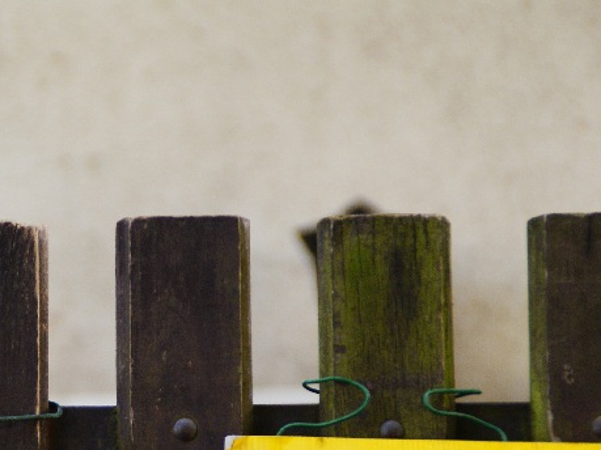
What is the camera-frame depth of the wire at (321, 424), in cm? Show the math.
Edges: (276, 434), (370, 393)
True size across the line of sight ≈ 8.0 cm
Apparent size = √((370 − 276)² + (434 − 393)²) = 103 px
Focal length ≈ 4900 px
Depth = focal length × true size ÷ apparent size = 4900 × 8.0 ÷ 103 = 380.6 cm
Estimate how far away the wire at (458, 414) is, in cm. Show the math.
Edges: (421, 400), (507, 434)
True size across the line of sight ≈ 7.1 cm
Apparent size = √((507 − 421)² + (434 − 400)²) = 92 px
Depth = focal length × true size ÷ apparent size = 4900 × 7.1 ÷ 92 = 378.2 cm
